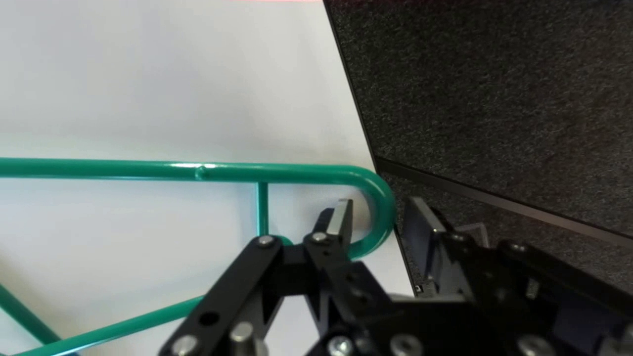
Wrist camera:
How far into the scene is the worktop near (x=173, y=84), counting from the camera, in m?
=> 0.144 m.
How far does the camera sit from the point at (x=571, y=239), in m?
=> Its depth is about 0.966 m.
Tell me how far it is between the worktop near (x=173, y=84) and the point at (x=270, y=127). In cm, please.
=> Just about 4.5 cm.
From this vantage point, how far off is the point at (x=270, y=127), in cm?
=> The point at (x=270, y=127) sits about 14.8 cm away.
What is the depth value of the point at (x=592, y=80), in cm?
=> Its depth is about 82.2 cm.
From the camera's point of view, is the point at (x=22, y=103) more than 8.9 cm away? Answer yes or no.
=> yes
